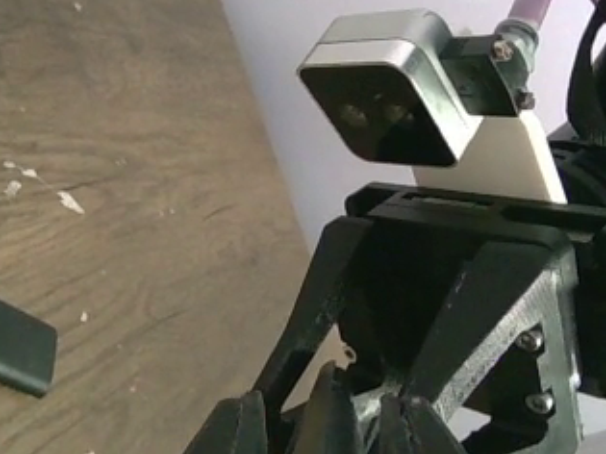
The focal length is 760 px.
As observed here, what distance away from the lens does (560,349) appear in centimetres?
20.4

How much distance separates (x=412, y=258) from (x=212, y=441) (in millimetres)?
168

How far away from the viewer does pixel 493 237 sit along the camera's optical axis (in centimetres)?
21.2

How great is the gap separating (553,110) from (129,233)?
0.512 m

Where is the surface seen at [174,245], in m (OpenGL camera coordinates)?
(-0.097, -0.013, -0.574)

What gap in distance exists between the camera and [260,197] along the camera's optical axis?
2.540 feet

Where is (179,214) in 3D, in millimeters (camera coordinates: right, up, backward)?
(-96, 11, -596)

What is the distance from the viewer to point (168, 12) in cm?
69.3

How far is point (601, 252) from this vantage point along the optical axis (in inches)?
8.14

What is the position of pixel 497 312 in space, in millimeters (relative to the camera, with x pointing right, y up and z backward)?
(48, -21, -188)

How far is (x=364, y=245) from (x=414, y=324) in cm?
3.5

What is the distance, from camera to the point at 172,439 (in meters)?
0.497

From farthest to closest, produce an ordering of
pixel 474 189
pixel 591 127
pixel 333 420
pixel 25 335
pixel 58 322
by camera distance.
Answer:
1. pixel 58 322
2. pixel 25 335
3. pixel 591 127
4. pixel 474 189
5. pixel 333 420

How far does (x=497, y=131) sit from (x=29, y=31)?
0.357 metres

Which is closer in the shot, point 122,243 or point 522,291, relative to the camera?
point 522,291

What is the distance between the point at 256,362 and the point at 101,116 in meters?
0.249

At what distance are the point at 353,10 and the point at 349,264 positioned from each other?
67.8cm

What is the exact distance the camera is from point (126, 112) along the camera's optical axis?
562mm

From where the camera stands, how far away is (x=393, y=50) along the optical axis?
0.191 metres

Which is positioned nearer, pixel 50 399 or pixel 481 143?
pixel 481 143

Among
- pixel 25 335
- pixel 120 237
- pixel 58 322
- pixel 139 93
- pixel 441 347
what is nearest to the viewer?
pixel 441 347

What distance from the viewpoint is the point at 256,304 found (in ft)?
2.253

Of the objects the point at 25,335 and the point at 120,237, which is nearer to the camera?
the point at 25,335
